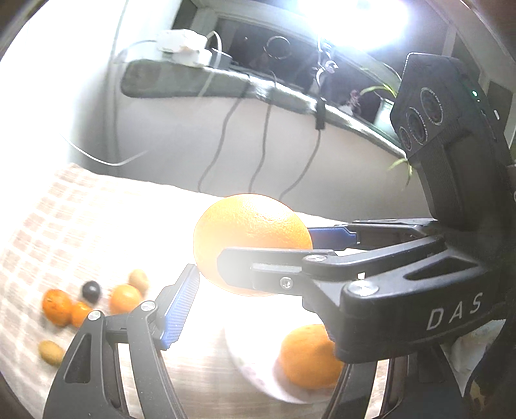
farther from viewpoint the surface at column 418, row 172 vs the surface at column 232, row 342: The surface at column 232, row 342.
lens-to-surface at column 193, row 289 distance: 0.098 m.
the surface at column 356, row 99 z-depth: 0.845 m.
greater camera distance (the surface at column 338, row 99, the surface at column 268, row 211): The surface at column 338, row 99.
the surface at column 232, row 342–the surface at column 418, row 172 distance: 0.196 m.
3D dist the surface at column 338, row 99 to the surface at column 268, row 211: 1.157 m.
